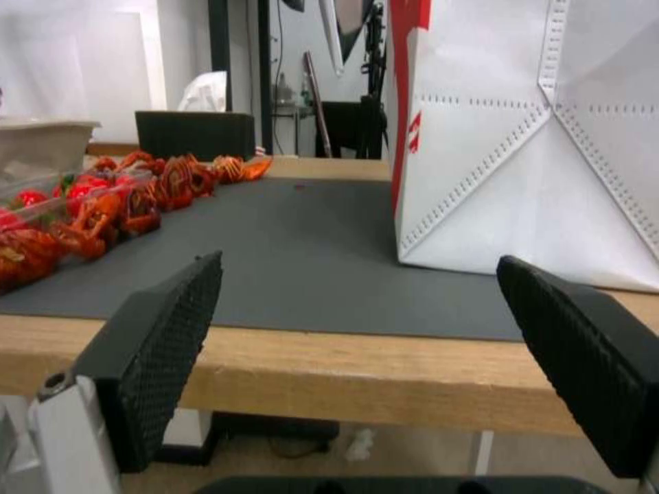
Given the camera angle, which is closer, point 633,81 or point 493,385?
point 493,385

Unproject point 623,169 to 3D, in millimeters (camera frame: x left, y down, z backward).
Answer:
(-195, -39, -219)

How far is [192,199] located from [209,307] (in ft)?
1.17

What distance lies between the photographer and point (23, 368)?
0.583 ft

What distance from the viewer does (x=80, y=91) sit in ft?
2.65

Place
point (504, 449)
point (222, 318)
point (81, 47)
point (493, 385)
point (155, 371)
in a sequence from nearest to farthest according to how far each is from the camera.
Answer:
point (155, 371)
point (493, 385)
point (222, 318)
point (81, 47)
point (504, 449)

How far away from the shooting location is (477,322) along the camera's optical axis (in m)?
0.20

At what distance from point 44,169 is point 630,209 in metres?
0.66

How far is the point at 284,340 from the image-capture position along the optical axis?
18.6 centimetres

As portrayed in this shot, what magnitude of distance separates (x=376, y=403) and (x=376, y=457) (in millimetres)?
1094

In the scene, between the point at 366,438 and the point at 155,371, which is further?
the point at 366,438

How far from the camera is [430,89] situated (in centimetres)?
23.4

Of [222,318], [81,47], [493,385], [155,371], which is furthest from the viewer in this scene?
[81,47]

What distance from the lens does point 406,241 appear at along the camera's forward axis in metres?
0.26

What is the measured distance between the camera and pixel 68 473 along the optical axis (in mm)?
60

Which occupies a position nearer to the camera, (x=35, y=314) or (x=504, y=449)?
(x=35, y=314)

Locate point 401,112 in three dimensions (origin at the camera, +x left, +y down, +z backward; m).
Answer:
(-0.061, -0.088, -0.286)

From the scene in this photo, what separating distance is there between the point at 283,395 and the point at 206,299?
2.82 inches

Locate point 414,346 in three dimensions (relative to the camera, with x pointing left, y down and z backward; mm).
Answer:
(-46, 40, -181)

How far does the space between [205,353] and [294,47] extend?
2.82m

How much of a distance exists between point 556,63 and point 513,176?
0.196ft

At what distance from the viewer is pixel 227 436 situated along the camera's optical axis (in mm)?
1183

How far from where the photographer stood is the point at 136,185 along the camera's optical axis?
13.91 inches
